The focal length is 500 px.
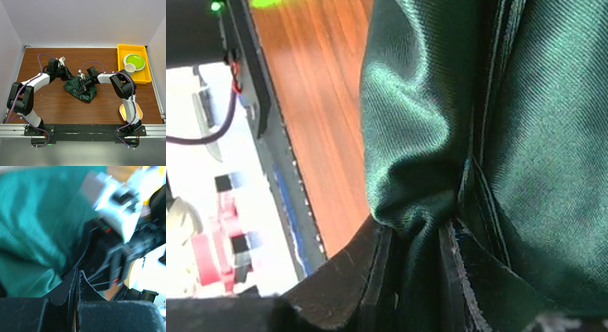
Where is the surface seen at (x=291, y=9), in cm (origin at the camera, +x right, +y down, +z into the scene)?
(-5.3, -8.7, 27.8)

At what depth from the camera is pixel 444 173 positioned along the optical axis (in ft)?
0.402

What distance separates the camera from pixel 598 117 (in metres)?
0.092

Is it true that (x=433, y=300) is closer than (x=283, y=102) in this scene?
Yes

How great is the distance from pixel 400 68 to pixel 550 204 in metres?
0.046

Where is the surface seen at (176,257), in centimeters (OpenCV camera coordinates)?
(-43.0, 18.9, 105.4)

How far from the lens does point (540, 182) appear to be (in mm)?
111

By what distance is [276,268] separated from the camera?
1.857ft

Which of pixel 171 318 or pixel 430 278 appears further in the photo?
pixel 430 278

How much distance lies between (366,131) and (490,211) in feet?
0.124

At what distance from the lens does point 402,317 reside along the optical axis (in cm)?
11.9

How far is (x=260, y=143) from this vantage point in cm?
45.8

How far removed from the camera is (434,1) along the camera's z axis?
0.336 feet

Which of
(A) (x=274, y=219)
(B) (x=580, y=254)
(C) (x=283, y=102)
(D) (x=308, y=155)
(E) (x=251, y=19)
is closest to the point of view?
(B) (x=580, y=254)

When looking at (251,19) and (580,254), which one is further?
(251,19)

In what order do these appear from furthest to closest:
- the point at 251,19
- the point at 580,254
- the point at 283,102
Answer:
the point at 251,19 > the point at 283,102 > the point at 580,254

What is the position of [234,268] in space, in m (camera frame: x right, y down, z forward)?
(-0.288, 0.194, 0.970)

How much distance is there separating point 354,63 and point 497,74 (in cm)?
10.4

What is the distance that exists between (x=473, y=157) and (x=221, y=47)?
0.347 metres

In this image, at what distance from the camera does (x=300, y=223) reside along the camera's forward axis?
1.288ft

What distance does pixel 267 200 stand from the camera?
1.664 feet

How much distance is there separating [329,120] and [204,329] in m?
0.229

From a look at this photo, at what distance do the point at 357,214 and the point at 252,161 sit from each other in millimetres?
320
